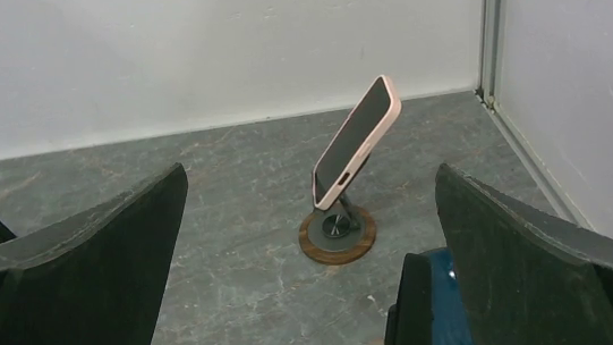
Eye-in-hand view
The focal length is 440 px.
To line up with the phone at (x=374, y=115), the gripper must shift right.
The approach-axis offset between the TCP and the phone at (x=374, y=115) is twenty centimetres.
